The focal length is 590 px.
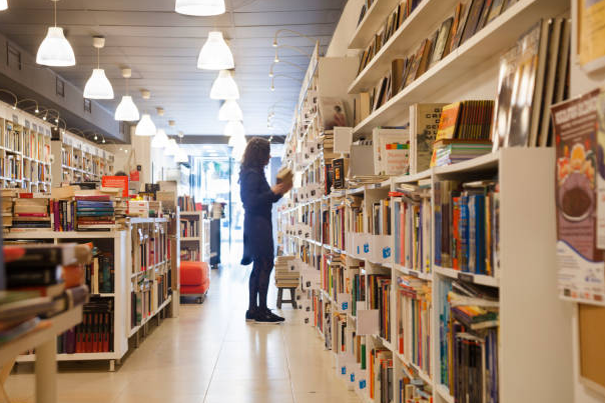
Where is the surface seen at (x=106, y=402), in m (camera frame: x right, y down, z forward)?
(-1.15, 1.18, 3.48)

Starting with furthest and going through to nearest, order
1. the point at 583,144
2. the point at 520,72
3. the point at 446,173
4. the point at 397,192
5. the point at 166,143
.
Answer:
the point at 166,143
the point at 397,192
the point at 446,173
the point at 520,72
the point at 583,144

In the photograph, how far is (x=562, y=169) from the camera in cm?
146

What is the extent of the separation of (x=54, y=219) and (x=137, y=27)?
368cm

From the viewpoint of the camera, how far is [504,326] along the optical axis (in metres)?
1.57

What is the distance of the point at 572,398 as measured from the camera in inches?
62.0

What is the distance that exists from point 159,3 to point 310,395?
15.0 ft

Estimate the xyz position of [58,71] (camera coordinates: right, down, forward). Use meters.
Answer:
(-3.78, -2.02, 9.19)

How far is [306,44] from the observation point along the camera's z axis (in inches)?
315

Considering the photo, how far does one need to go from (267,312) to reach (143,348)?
1510mm

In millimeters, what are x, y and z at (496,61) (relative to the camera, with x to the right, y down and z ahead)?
(783, -566, 2400)

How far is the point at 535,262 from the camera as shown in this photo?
157 centimetres

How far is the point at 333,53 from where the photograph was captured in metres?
6.96

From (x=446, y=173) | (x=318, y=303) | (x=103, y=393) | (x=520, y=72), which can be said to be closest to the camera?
(x=520, y=72)

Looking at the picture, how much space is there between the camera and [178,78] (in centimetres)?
975

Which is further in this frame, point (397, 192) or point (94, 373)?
point (94, 373)

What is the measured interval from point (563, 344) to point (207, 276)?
22.3ft

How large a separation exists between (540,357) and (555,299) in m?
0.16

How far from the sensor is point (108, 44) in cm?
780

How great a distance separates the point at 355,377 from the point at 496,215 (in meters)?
2.24

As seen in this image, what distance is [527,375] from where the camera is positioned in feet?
5.12

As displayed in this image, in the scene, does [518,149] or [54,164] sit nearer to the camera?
[518,149]

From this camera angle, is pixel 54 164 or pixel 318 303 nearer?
pixel 318 303
